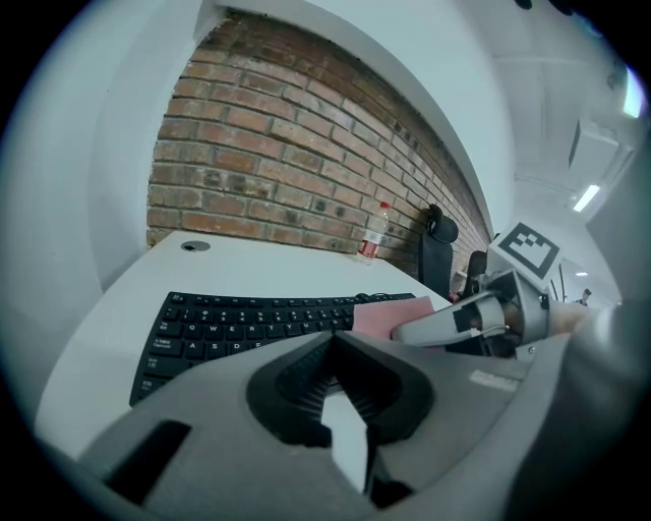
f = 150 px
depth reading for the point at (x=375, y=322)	16 centimetres
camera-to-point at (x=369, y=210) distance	58 centimetres
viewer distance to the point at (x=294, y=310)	18 centimetres
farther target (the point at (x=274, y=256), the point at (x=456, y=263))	the point at (x=456, y=263)
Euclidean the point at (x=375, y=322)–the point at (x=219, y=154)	49 centimetres
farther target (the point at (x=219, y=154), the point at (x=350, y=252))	the point at (x=350, y=252)
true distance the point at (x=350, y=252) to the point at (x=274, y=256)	33 centimetres
